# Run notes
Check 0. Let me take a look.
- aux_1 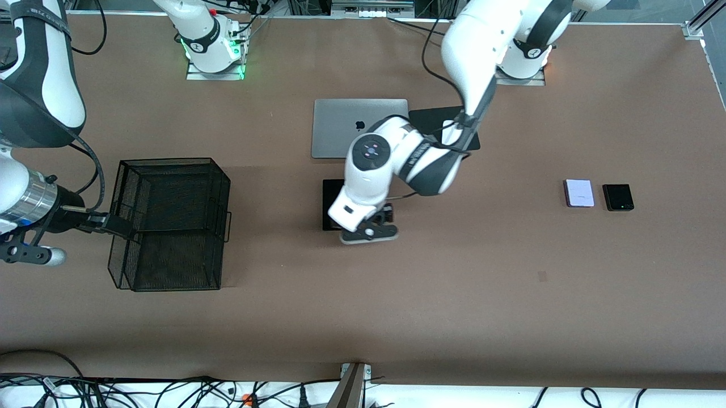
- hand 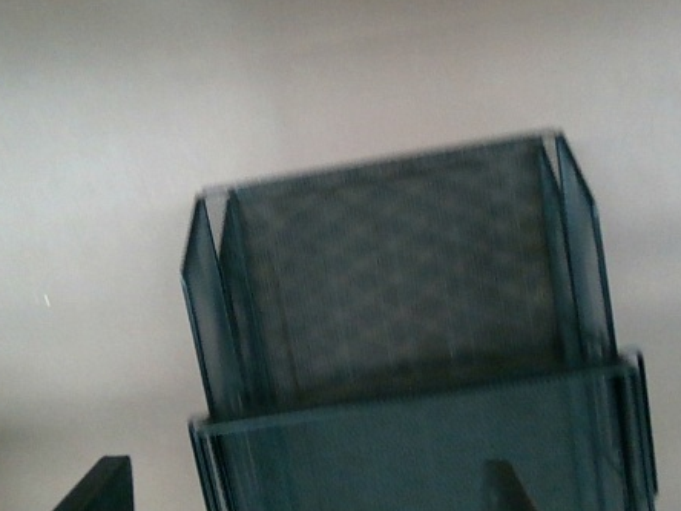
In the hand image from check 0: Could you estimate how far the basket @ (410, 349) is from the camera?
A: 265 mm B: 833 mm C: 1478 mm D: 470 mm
D
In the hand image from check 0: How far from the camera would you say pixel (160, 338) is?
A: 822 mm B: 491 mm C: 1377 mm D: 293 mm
B
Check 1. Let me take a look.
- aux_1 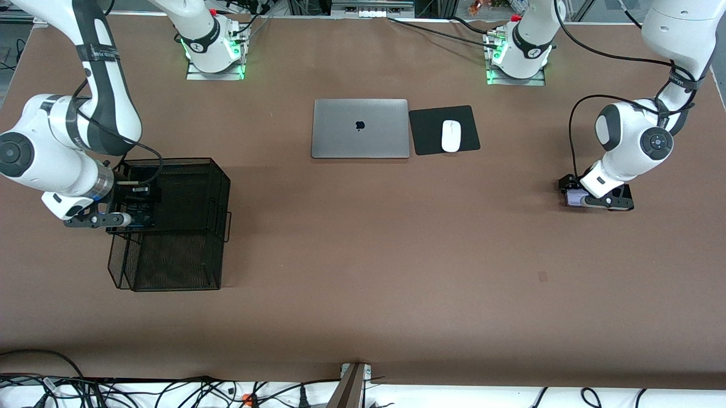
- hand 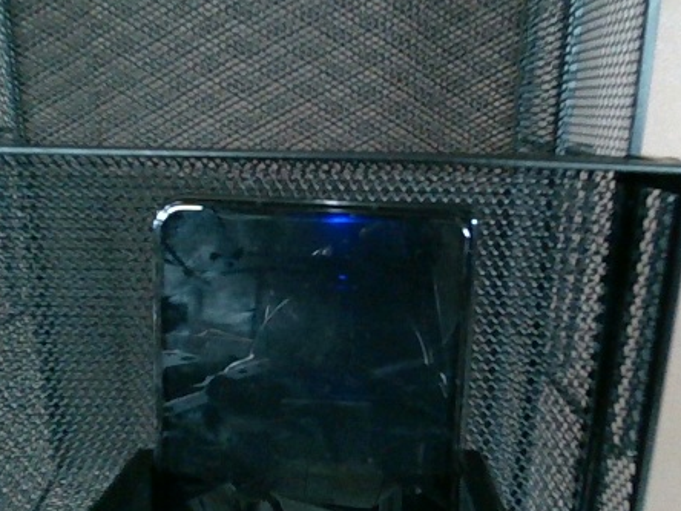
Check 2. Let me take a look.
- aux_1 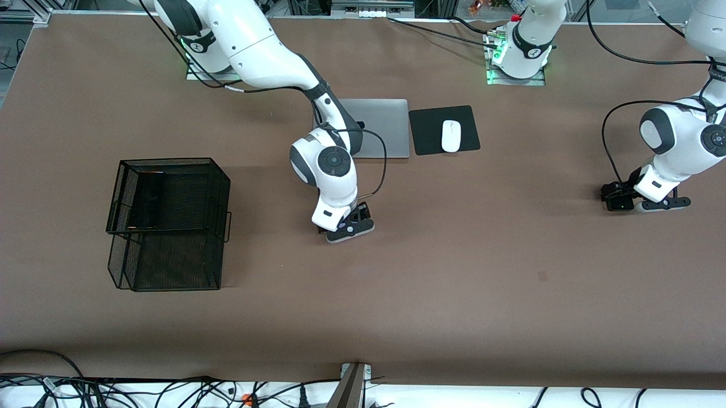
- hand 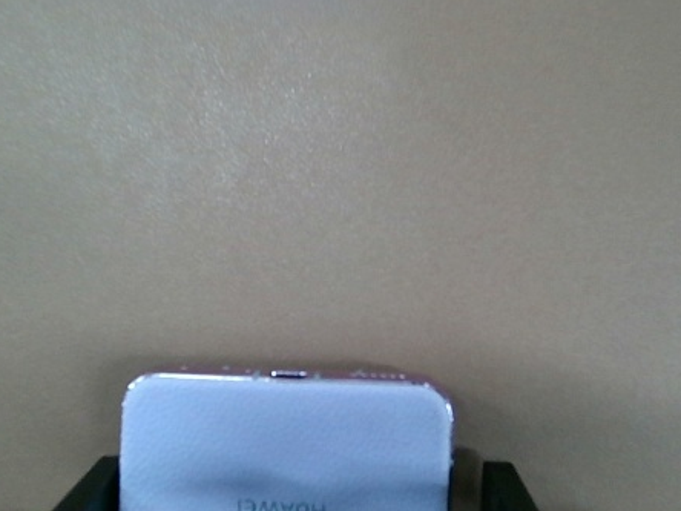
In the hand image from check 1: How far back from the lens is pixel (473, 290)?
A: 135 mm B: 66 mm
A
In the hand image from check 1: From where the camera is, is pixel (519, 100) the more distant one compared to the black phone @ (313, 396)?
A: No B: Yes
B
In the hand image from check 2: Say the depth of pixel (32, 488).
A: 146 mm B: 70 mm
A
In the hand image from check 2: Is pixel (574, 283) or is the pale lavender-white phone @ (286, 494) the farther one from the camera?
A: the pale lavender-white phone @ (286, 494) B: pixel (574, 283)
B
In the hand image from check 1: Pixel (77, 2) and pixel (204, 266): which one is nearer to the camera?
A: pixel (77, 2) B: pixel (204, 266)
B
